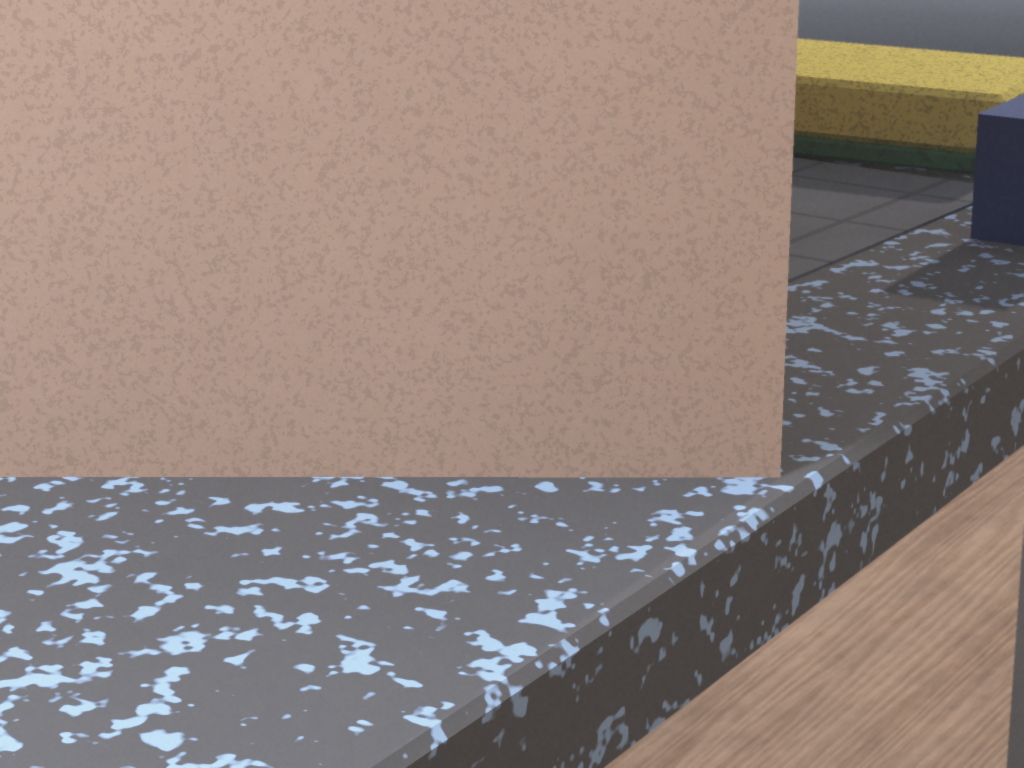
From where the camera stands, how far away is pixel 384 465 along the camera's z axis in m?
0.47

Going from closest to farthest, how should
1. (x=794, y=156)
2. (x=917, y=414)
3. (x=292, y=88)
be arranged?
(x=292, y=88) < (x=917, y=414) < (x=794, y=156)

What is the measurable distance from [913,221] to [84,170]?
0.29 meters

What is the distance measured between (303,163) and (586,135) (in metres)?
0.05

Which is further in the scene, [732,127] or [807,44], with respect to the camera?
[807,44]

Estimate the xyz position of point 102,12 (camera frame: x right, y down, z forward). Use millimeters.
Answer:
(-75, -68, 449)

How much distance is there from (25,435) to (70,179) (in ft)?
0.17

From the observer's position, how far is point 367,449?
47.4cm

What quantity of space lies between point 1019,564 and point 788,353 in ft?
8.08

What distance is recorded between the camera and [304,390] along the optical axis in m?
0.47

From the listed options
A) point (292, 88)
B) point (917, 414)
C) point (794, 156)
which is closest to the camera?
point (292, 88)

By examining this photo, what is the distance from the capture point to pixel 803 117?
755 mm

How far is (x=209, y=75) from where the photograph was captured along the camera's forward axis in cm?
45.2

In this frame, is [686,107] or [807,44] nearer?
[686,107]

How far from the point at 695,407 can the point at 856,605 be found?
7.844 ft

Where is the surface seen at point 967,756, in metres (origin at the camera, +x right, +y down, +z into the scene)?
(0.457, 0.373, 2.448)

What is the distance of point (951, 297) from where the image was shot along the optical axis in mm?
605

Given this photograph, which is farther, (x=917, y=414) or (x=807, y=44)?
(x=807, y=44)

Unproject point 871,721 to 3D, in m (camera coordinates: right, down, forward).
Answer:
(0.372, 0.349, 2.525)

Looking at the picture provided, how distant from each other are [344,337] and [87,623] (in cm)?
8.7

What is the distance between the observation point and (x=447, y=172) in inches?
18.04

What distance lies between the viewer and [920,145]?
74.1cm

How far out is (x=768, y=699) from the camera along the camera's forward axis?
2.58 meters
